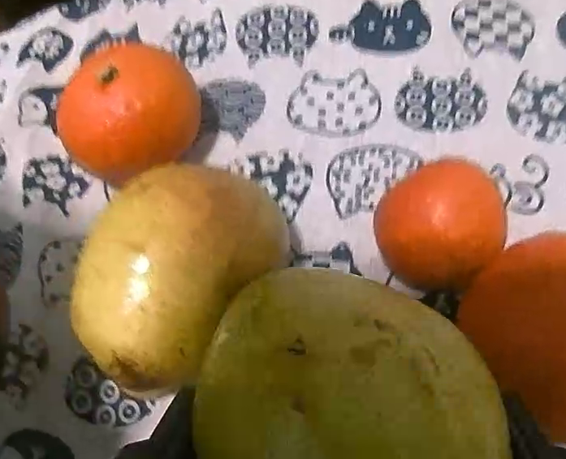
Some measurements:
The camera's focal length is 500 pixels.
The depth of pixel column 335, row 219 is 0.196 meters.
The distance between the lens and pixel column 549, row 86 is 0.199 meters.
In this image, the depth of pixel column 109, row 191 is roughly 0.219 meters.
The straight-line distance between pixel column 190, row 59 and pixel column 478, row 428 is 0.224 meters.
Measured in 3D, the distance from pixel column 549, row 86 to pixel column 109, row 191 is 0.205 meters.
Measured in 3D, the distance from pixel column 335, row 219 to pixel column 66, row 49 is 0.196 meters.
